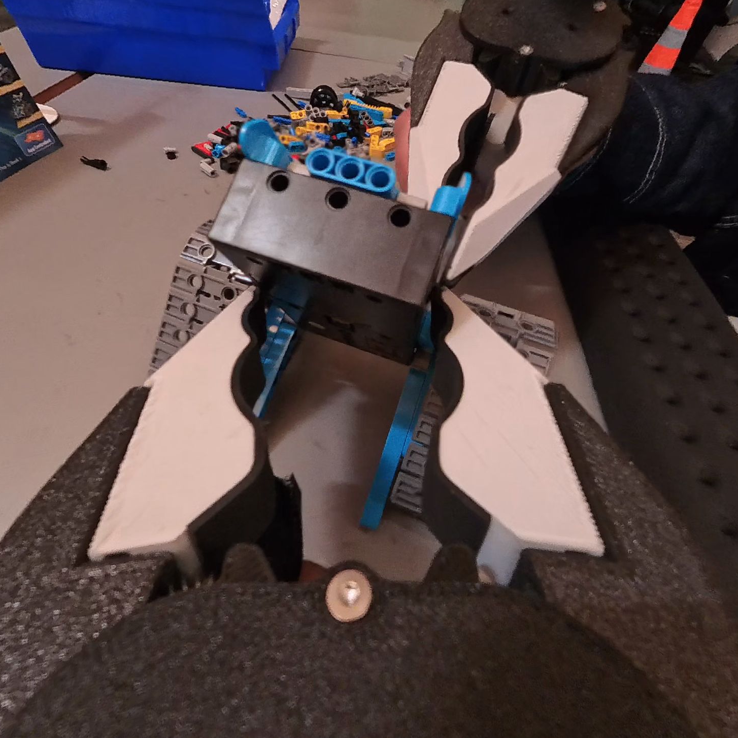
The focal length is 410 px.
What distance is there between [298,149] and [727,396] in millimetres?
371

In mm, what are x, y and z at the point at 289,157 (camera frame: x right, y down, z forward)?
(-22, -58, 104)

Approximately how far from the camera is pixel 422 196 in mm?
161

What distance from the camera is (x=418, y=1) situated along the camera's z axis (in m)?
0.852

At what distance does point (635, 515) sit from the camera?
70 mm

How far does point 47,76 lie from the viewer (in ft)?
1.366

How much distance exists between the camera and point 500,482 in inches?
2.89

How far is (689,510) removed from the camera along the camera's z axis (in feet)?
0.626

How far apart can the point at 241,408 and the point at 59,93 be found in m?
0.536

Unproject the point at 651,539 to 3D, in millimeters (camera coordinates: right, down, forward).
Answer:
(42, 25, 66)

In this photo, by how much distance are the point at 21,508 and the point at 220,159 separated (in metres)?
0.312

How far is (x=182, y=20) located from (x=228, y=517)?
54.0cm

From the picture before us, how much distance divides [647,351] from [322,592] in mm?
255

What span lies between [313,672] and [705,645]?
0.048 meters

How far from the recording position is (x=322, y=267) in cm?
9.4

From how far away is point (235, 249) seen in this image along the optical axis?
98mm

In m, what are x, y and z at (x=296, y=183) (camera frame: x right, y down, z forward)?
(-0.019, -0.046, 0.096)

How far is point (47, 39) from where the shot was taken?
405 mm
